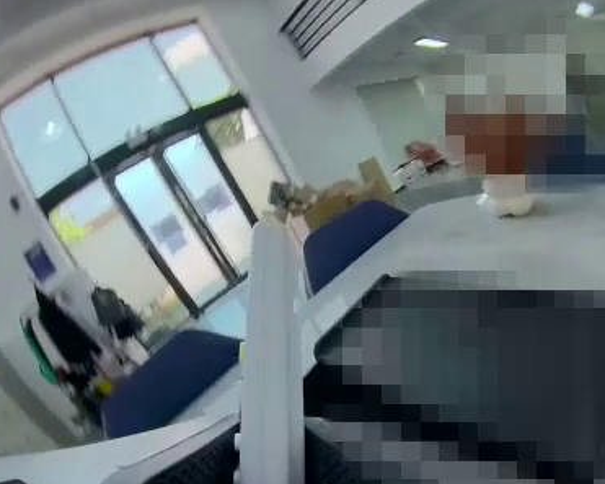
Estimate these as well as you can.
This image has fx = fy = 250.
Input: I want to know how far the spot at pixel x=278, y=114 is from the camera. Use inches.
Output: Estimated at 156.6 inches.
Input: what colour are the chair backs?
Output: dark blue
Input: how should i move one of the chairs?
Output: grip the backrest and pull gently
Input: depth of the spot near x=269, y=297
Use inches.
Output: The spot near x=269, y=297 sits about 3.7 inches away.
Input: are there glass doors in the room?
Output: yes, there are glass doors on the left.
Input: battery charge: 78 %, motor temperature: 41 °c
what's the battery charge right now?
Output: 78 %
